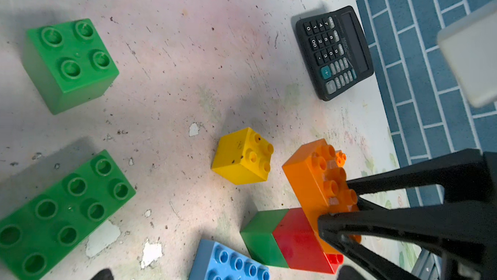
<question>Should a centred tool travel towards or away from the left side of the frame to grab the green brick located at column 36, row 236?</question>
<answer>Towards</answer>
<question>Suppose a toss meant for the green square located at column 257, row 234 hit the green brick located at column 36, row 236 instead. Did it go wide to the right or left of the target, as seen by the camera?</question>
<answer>Left</answer>
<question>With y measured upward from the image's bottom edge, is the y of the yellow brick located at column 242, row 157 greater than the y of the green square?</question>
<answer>Yes</answer>
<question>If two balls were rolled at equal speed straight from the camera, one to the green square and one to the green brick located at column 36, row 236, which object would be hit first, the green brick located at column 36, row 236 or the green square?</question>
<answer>The green brick</answer>
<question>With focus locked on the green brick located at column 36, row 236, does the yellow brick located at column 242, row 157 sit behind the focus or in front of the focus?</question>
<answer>Behind the focus</answer>
